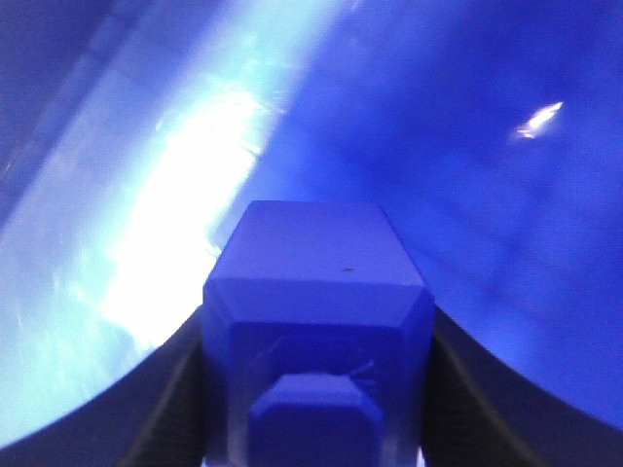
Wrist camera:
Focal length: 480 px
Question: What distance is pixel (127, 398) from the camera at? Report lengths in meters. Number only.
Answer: 0.08

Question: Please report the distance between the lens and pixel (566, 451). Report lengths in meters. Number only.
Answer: 0.06

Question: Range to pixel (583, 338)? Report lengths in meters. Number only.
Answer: 0.24

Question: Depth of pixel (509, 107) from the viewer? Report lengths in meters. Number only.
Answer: 0.27

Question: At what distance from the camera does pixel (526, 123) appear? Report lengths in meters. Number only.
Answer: 0.27

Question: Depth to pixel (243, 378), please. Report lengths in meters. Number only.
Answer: 0.09

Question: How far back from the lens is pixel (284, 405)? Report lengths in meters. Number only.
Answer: 0.07

